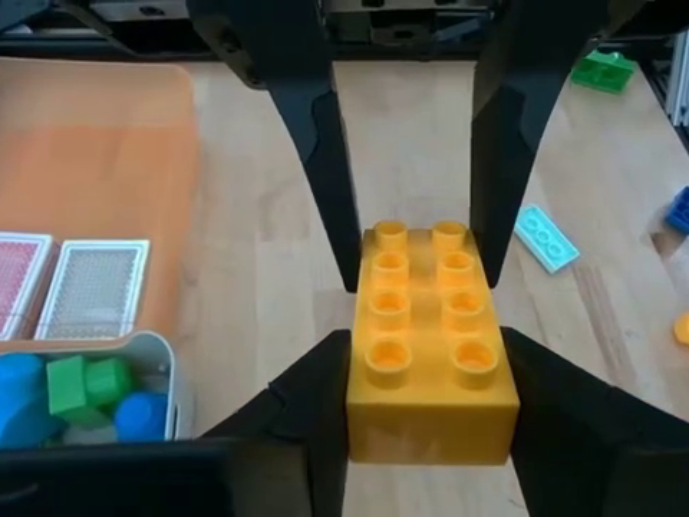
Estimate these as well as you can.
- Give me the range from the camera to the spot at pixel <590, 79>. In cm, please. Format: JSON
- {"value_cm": 52.0}
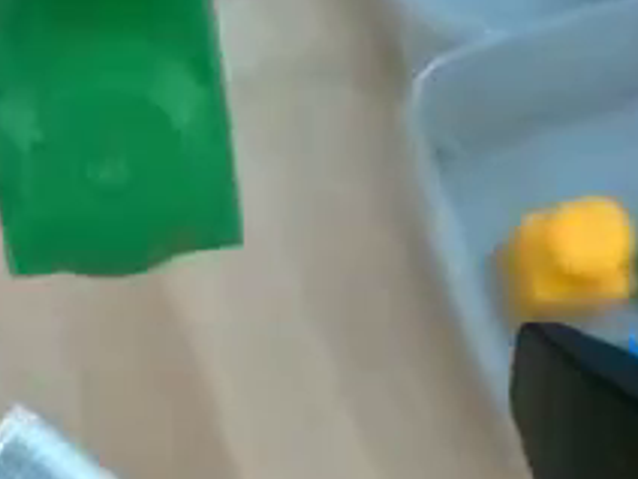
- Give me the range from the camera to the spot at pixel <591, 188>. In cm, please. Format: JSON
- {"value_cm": 38.6}
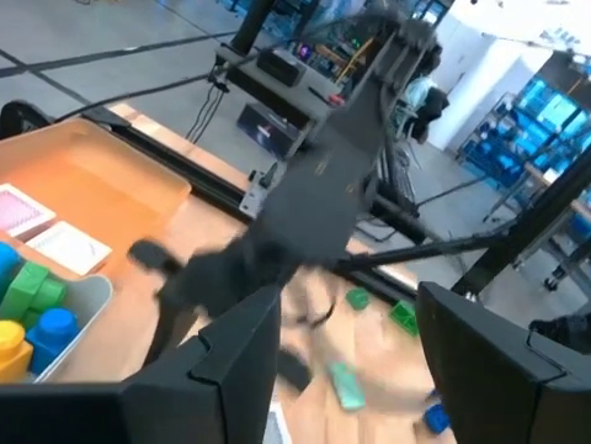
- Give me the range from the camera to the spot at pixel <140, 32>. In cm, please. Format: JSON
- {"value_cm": 392.5}
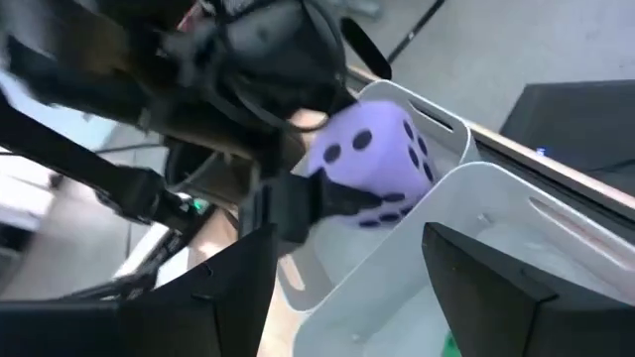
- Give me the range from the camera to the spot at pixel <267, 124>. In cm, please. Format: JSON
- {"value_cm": 18.9}
